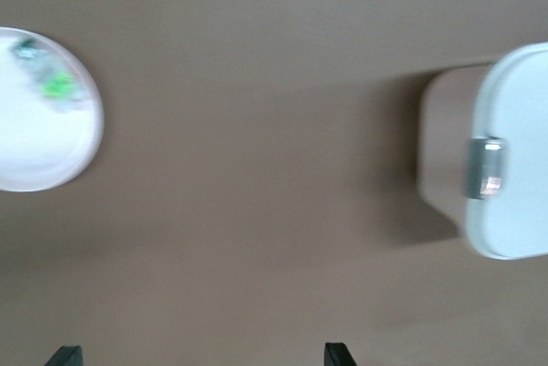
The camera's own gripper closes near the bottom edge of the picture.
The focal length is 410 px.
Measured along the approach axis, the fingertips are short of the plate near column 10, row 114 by 0.326 m.
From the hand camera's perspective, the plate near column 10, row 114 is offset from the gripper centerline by 0.132 m up.
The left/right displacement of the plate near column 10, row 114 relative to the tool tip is 0.252 m to the left.
